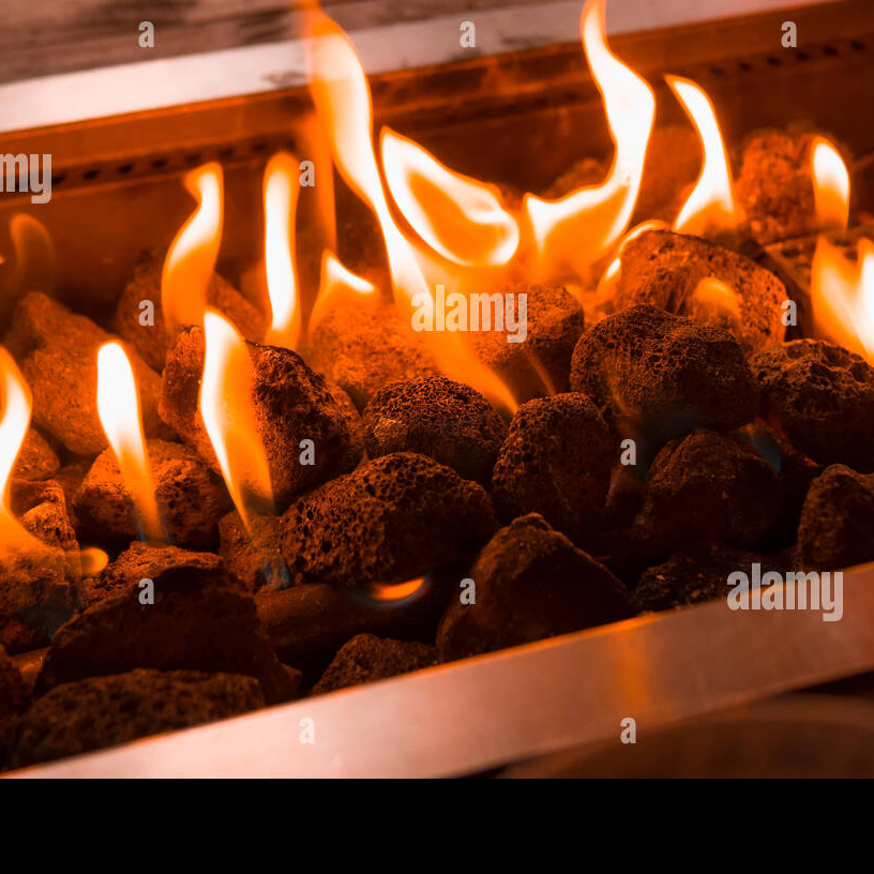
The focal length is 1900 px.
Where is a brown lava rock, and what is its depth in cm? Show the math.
Pixel: (168, 633)
Endpoints: (51, 645), (260, 628)
Size in the image = √((260 − 51)² + (645 − 628)²) = 210 px
Real size ≈ 6.3 cm
Depth = focal length × real size ÷ size in the image = 1900 × 6.3 ÷ 210 = 57.0 cm
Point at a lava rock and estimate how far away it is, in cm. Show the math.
Pixel: (126, 711)
Endpoints: (15, 734), (258, 683)
Size in the image = √((258 − 15)² + (734 − 683)²) = 248 px
Real size ≈ 6.9 cm
Depth = focal length × real size ÷ size in the image = 1900 × 6.9 ÷ 248 = 52.9 cm
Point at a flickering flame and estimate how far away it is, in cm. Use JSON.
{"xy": [631, 131], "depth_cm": 79.1}
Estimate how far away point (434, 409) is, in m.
0.655
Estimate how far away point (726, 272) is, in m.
0.722
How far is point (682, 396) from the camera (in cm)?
64.0
